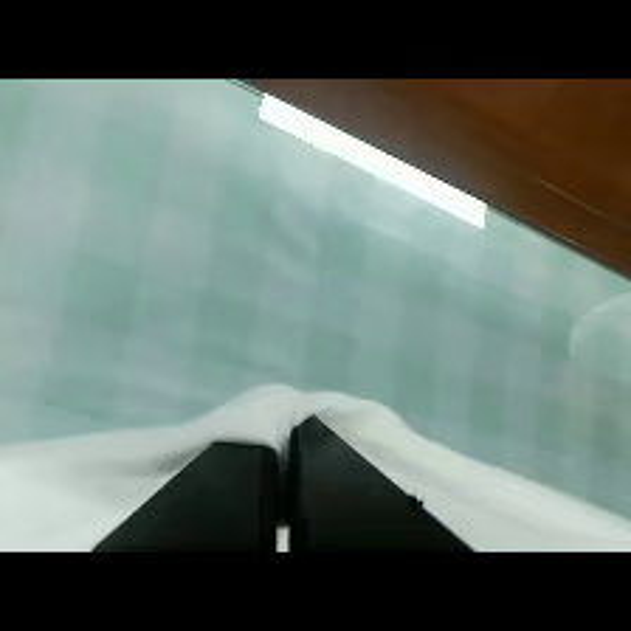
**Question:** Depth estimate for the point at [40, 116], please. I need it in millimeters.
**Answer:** Somewhere near 364 millimeters.

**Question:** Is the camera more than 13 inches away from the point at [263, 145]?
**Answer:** yes

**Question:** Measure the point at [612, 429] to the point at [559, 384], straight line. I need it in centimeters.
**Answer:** The distance is about 8.0 centimeters.

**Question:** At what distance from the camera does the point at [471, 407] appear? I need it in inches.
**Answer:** Estimated at 20.1 inches.

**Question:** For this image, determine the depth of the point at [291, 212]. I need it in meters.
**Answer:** The camera is 0.443 meters from the point at [291, 212].

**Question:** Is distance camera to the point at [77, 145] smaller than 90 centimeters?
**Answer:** yes

